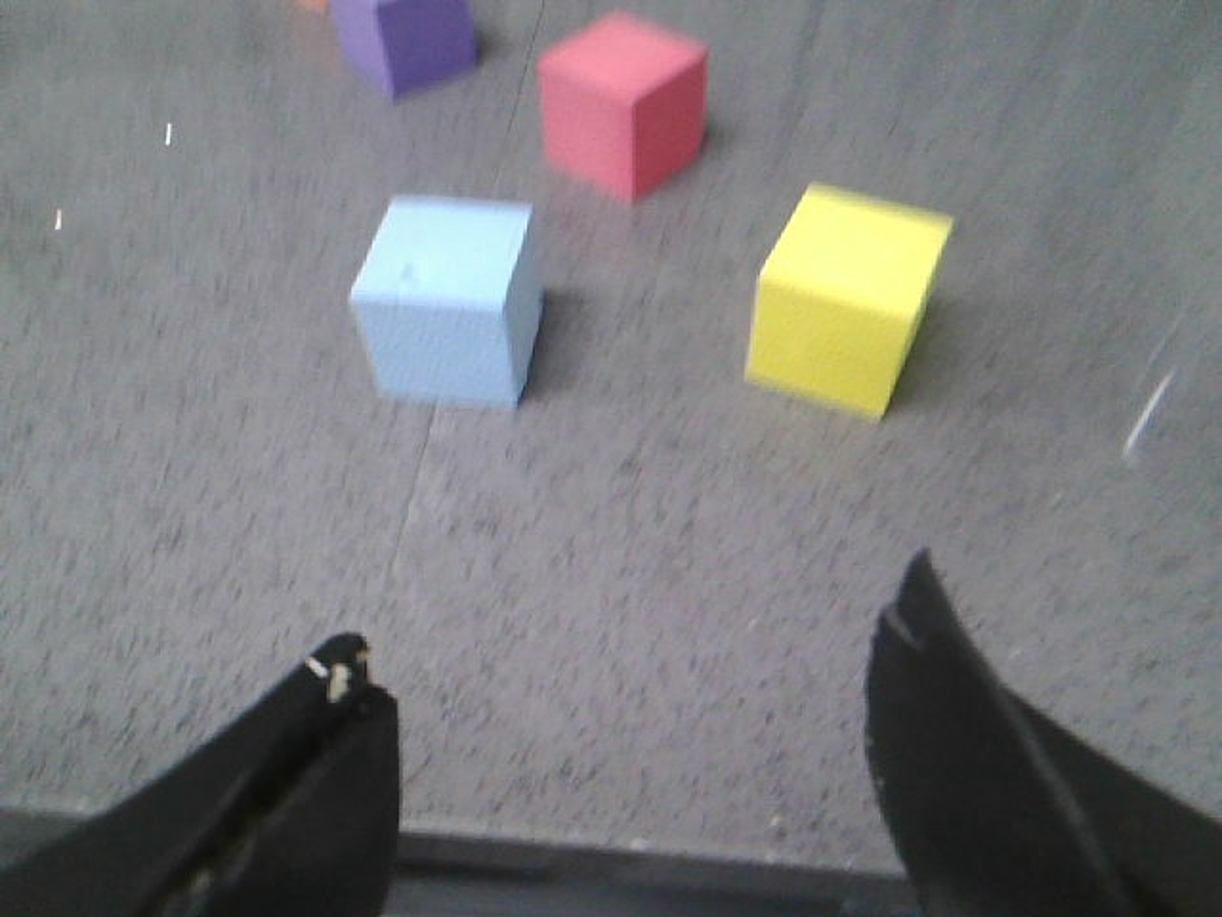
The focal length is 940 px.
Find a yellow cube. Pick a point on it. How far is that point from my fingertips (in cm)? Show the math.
Where the fingertips would meet: pixel (629, 694), depth ≈ 11.7 cm
Yellow cube: pixel (850, 295), depth ≈ 35.0 cm
Forward = object depth − fingertip depth = 35.0 − 11.7 = 23.3 cm
Right of the fingertips ≈ 8.8 cm
Down from the fingertips ≈ -8.4 cm
Total distance = √(forward² + right² + down²) = √(23.3² + 8.8² + (-8.4)²) = 26.3 cm
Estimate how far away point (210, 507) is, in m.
0.365
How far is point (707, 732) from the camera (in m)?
0.305
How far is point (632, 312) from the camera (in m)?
0.433
